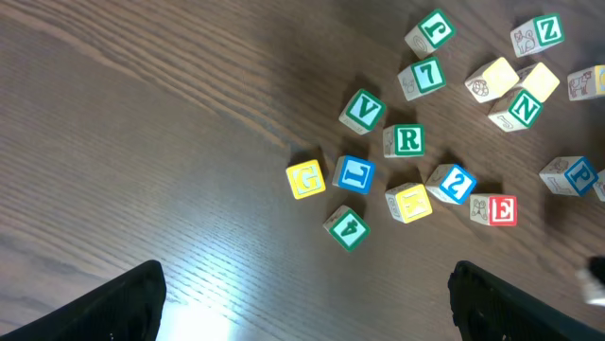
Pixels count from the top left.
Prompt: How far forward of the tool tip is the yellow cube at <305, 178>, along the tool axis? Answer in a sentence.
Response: For the fingertips to be even with the yellow cube at <305, 178>, the arm must advance 17.9 cm.

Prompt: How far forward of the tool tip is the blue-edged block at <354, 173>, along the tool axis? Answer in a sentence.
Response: For the fingertips to be even with the blue-edged block at <354, 173>, the arm must advance 18.5 cm.

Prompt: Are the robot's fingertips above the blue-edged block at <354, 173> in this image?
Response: No.

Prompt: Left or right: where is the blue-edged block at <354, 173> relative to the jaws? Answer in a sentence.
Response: To center on the blue-edged block at <354, 173>, the arm must translate right.

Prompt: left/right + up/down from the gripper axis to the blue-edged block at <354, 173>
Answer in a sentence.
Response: In the gripper's frame, pointing the fingers straight at the blue-edged block at <354, 173> calls for a shift of 4.6 cm to the right and 5.6 cm down.

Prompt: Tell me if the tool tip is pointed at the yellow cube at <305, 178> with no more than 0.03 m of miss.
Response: No.

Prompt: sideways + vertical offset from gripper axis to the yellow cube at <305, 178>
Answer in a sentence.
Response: The in-plane displacement from the gripper axis to the yellow cube at <305, 178> amounts to 0.1 cm to the right and 5.8 cm down.

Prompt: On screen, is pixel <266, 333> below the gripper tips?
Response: Yes.

